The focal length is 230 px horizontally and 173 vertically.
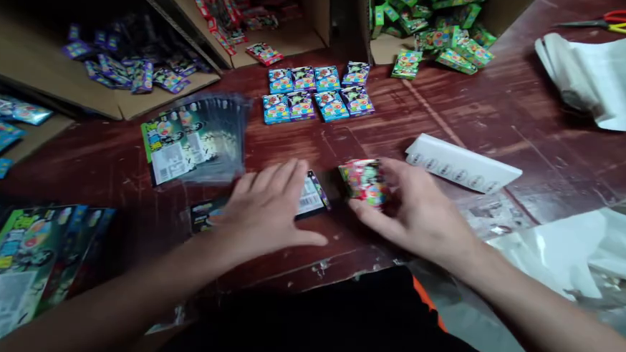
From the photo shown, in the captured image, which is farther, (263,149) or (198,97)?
(198,97)

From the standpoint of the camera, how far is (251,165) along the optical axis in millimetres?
397

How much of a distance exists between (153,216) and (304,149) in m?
0.273

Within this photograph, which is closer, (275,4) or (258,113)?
(258,113)

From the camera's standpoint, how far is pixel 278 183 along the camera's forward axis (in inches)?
12.11

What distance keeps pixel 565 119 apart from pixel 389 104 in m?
0.306

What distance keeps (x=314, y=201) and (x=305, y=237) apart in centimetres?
6.1

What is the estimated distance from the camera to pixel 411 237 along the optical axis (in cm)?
23.3

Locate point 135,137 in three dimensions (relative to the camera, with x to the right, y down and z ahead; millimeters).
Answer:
(-344, -103, 454)

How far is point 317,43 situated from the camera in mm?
465

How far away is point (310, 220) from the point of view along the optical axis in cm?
35.7

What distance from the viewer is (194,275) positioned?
0.747ft

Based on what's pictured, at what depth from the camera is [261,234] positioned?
266 millimetres

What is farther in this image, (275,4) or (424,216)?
(275,4)

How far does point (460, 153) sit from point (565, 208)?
0.183m

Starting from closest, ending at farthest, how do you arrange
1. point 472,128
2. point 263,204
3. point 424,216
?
point 424,216 < point 263,204 < point 472,128

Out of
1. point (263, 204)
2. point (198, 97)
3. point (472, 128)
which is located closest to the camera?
point (263, 204)

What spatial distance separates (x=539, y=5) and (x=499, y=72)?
1.176ft

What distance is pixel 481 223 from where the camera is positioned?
1.076ft

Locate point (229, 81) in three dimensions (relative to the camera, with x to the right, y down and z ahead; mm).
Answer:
(-181, -268, 460)

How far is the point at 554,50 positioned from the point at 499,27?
0.130 m

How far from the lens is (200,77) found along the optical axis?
0.445 metres

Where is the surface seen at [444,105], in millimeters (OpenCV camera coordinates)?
(246, -173, 388)
